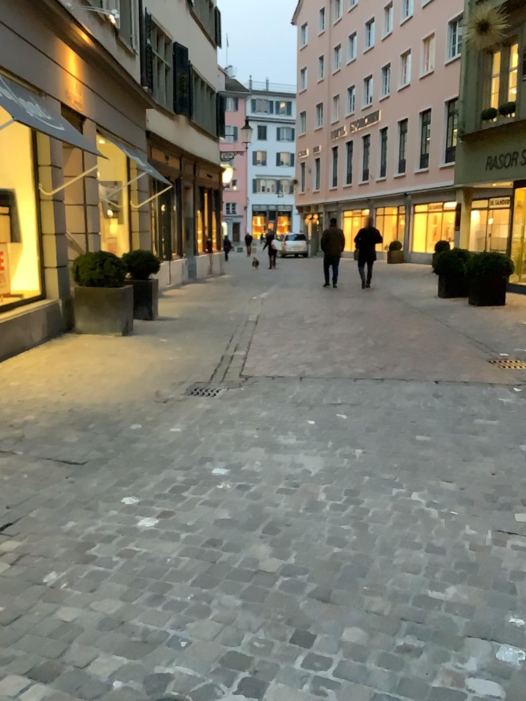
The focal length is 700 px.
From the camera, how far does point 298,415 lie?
493 centimetres

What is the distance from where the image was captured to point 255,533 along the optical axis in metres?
3.04

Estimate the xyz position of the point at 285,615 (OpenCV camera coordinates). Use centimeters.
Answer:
(8, 92, 240)

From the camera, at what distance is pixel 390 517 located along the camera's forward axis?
3.25 metres

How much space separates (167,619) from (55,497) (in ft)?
4.35

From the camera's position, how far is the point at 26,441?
14.1ft

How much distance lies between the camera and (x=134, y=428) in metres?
4.59

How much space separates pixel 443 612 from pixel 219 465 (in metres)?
1.74

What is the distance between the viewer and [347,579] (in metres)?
2.66

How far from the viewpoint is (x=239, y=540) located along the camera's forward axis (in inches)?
117

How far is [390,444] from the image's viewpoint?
4326mm

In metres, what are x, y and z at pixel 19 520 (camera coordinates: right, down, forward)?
(-1.13, 0.79, 3.19)

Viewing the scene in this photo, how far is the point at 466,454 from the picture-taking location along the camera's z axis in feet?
13.7

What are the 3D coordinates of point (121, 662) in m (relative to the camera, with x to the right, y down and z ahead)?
(-0.43, 0.95, 2.11)
